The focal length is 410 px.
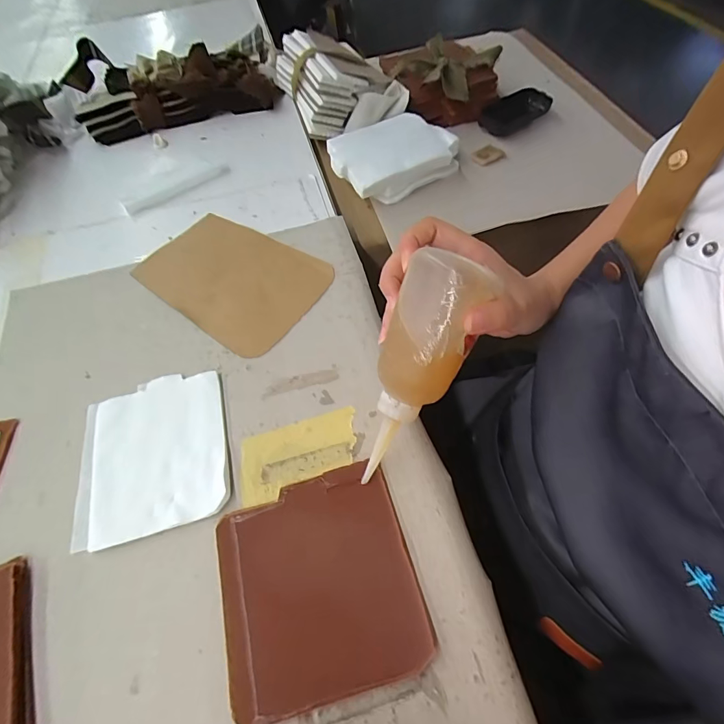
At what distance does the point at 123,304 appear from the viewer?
0.43 metres

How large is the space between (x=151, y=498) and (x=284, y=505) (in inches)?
4.11

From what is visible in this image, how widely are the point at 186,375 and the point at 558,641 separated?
1.290 ft

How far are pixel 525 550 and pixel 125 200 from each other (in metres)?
0.58

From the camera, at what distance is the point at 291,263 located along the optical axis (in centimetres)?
44.3

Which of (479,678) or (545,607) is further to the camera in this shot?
(545,607)

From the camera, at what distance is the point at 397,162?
0.49 meters

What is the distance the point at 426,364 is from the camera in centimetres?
27.1

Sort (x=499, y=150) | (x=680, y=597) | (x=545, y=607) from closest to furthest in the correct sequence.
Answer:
1. (x=680, y=597)
2. (x=545, y=607)
3. (x=499, y=150)

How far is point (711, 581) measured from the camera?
8.52 inches

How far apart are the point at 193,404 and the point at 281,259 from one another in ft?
0.59

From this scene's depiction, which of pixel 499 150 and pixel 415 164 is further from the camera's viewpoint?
pixel 499 150

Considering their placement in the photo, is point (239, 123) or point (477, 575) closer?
point (477, 575)

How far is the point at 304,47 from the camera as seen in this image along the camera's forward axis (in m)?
0.57

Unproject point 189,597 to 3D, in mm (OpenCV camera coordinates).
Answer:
(-120, 164, 288)

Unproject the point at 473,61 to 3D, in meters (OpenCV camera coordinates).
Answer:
(0.158, -0.426, 0.586)

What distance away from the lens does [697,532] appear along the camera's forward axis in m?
0.22

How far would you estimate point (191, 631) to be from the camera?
0.911 ft

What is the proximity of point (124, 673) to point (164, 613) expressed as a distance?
0.123 feet

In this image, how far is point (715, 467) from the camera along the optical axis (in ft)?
0.69

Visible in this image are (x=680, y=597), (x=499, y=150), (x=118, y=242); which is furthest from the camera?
(x=499, y=150)

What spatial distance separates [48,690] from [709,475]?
16.16 inches

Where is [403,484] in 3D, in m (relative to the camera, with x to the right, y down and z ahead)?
(0.031, 0.093, 0.312)
